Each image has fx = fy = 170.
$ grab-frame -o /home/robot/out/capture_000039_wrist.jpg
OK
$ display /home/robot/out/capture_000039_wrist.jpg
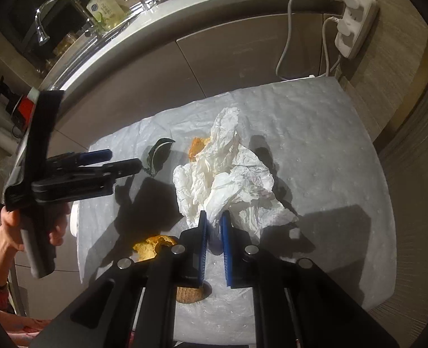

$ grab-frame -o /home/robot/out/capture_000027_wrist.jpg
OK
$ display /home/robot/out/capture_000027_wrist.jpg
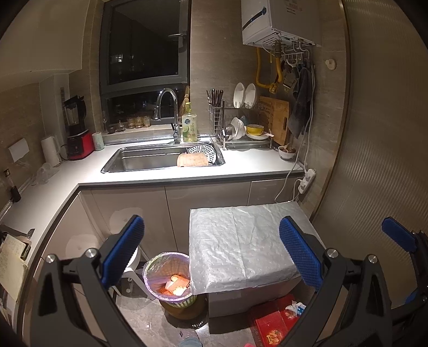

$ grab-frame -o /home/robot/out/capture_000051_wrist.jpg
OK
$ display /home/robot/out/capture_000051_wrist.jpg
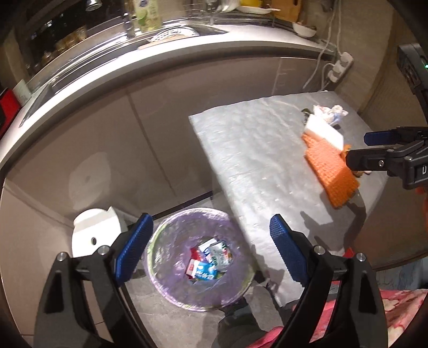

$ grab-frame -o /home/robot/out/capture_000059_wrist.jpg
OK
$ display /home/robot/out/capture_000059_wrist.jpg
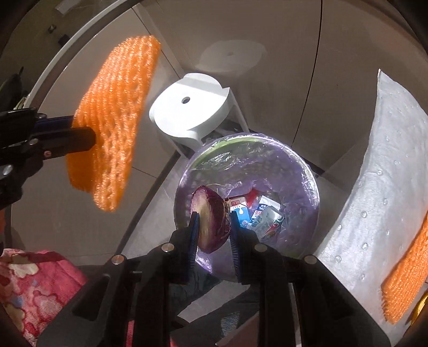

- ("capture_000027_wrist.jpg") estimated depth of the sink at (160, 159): 1212 millimeters
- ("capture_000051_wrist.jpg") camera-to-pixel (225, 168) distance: 296 millimeters
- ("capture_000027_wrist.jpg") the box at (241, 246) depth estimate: 615 millimeters
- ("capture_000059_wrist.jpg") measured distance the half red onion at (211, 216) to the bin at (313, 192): 223 millimeters
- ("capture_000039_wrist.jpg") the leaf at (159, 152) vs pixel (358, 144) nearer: pixel (358, 144)
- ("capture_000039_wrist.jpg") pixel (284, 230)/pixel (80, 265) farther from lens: pixel (80, 265)
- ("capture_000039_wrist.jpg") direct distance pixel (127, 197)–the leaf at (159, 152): 94 millimeters
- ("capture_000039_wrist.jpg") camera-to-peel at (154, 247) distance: 201 millimeters
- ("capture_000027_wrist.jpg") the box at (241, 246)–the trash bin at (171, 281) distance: 485 millimeters
